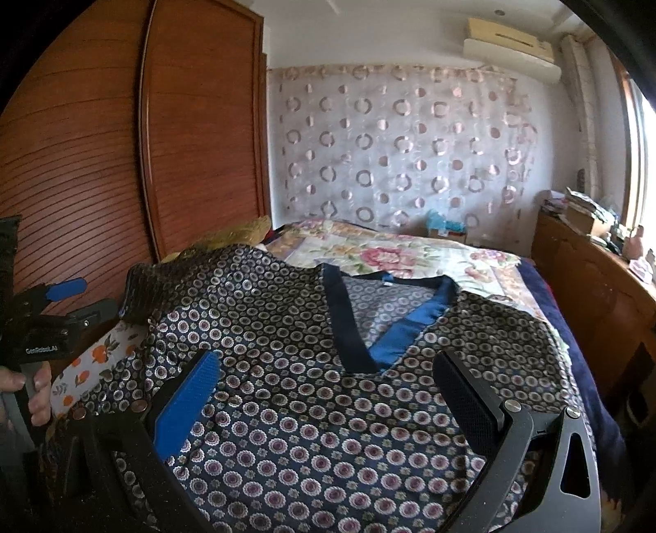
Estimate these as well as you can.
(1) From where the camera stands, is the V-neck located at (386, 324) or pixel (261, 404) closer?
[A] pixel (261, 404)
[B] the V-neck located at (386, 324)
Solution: [A] pixel (261, 404)
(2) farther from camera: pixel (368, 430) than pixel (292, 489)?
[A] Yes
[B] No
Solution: [A] Yes
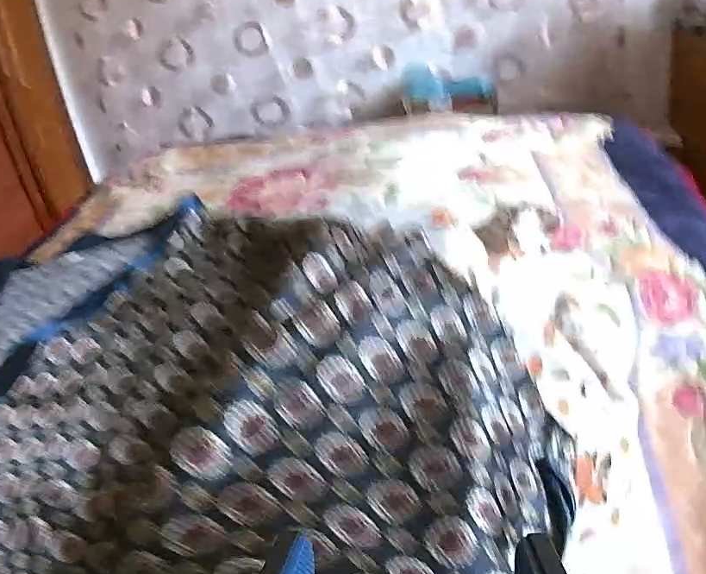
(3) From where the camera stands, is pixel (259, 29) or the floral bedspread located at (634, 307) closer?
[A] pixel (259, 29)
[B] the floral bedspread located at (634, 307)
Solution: [B] the floral bedspread located at (634, 307)
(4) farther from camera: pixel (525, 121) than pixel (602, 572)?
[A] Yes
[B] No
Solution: [A] Yes
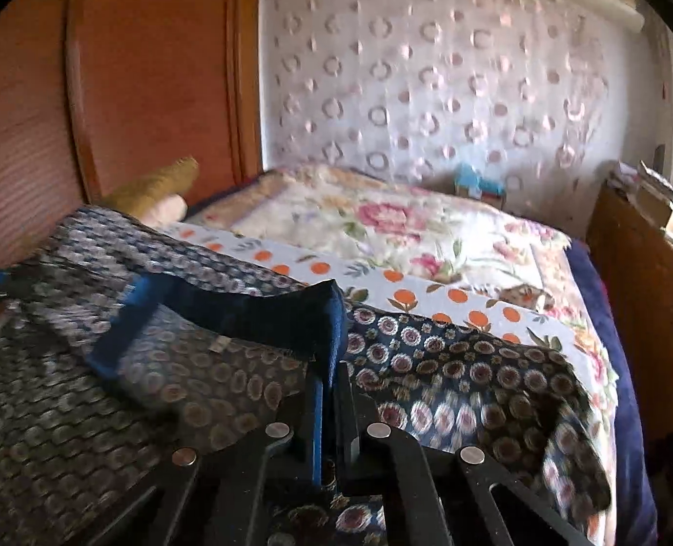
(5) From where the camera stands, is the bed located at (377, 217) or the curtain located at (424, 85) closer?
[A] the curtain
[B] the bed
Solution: [B] the bed
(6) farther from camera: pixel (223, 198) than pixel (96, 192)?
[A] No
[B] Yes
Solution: [B] Yes
